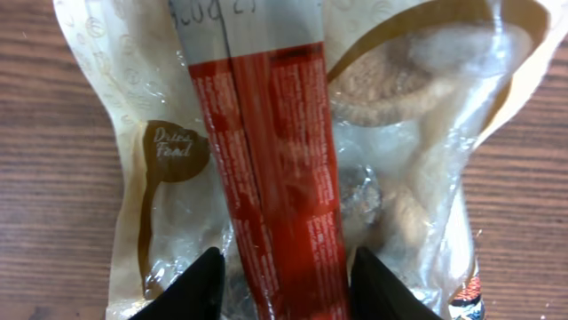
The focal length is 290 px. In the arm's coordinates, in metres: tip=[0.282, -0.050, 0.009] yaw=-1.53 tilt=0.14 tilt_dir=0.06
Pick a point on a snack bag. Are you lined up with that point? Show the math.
Snack bag: pixel (437, 62)
Where the gripper would land: (281, 263)
Gap right in the image ≈ 0.044 m
Gap up in the image ≈ 0.063 m
Image right, in the arm's axes = (cos(yaw), sin(yaw)) = (cos(-1.53), sin(-1.53)) = (0.041, -0.999)
Image up, in the arm's axes = (-sin(yaw), cos(yaw)) = (0.999, 0.041)
Move = gap right · image right + gap up · image up = 0.044 · (0.041, -0.999) + 0.063 · (0.999, 0.041) = (0.065, -0.041) m
New position = tip + move = (0.282, -0.050) + (0.065, -0.041) = (0.347, -0.091) m
Length of the move = √(0.065² + (-0.041)²) = 0.077 m
Lined up (within 0.02 m)? 0.077 ≥ 0.02, so no
